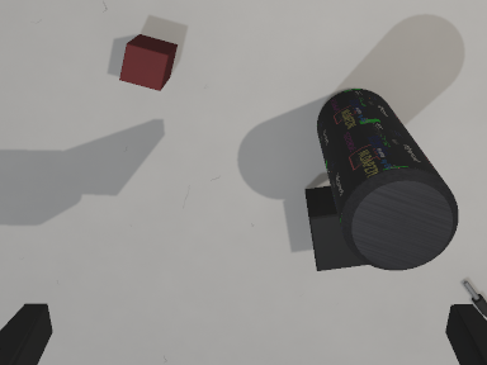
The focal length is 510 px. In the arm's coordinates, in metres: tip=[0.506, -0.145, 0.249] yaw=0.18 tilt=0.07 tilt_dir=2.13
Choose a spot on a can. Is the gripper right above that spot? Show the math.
Can: pixel (383, 184)
Spot straight below the gripper: (263, 65)
Gap right in the picture ≈ 0.054 m
Gap up in the picture ≈ -0.020 m
Picture right, in the arm's axes = (cos(yaw), sin(yaw)) = (cos(0.18), sin(0.18)) = (0.984, 0.179)
Picture up, in the arm's axes = (-sin(yaw), cos(yaw)) = (-0.179, 0.984)
Move = gap right · picture right + gap up · picture up = 0.054 · (0.984, 0.179) + (-0.020) · (-0.179, 0.984) = (0.057, -0.010) m
Goal = tip + move = (0.506, -0.145) + (0.057, -0.010) = (0.563, -0.155) m
Distance to move = √(0.057² + (-0.010)²) = 0.058 m
Lined up (within 0.02 m)? 0.058 ≥ 0.02, so no
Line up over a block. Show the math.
Block: pixel (147, 62)
Spot straight below the gripper: (263, 65)
Gap right in the picture ≈ -0.070 m
Gap up in the picture ≈ 0.009 m
Picture right, in the arm's axes = (cos(yaw), sin(yaw)) = (cos(0.18), sin(0.18)) = (0.984, 0.179)
Picture up, in the arm's axes = (-sin(yaw), cos(yaw)) = (-0.179, 0.984)
Move = gap right · picture right + gap up · picture up = -0.070 · (0.984, 0.179) + 0.009 · (-0.179, 0.984) = (-0.070, -0.004) m
Goal = tip + move = (0.506, -0.145) + (-0.070, -0.004) = (0.436, -0.149) m
Distance to move = √((-0.070)² + (-0.004)²) = 0.070 m
Lined up to begin with (within 0.02 m)? 0.070 ≥ 0.02, so no
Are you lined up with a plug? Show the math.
Plug: pixel (480, 302)
Spot straight below the gripper: (263, 65)
Gap right in the picture ≈ 0.170 m
Gap up in the picture ≈ -0.182 m
Picture right, in the arm's axes = (cos(yaw), sin(yaw)) = (cos(0.18), sin(0.18)) = (0.984, 0.179)
Picture up, in the arm's axes = (-sin(yaw), cos(yaw)) = (-0.179, 0.984)
Move = gap right · picture right + gap up · picture up = 0.170 · (0.984, 0.179) + (-0.182) · (-0.179, 0.984) = (0.200, -0.149) m
Goal = tip + move = (0.506, -0.145) + (0.200, -0.149) = (0.706, -0.294) m
Distance to move = √(0.200² + (-0.149)²) = 0.249 m
Lined up (within 0.02 m)? 0.249 ≥ 0.02, so no
